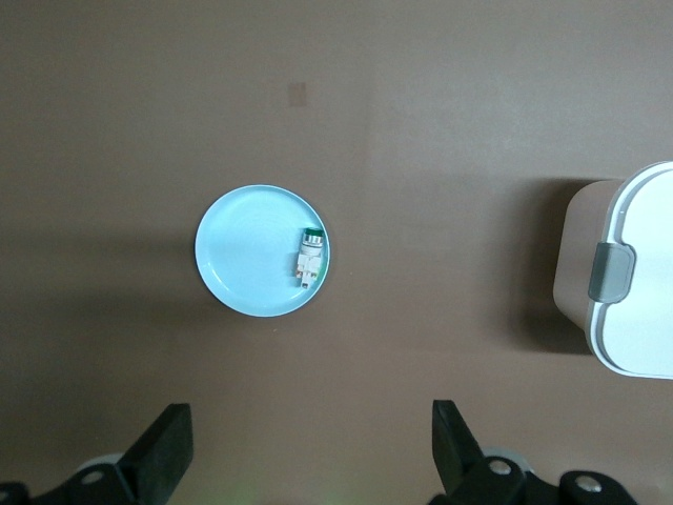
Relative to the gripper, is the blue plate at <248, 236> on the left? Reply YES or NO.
YES

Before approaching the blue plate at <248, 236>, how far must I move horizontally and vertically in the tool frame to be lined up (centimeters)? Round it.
12 cm left / 6 cm up

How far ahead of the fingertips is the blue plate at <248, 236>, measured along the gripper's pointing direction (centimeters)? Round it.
41 cm

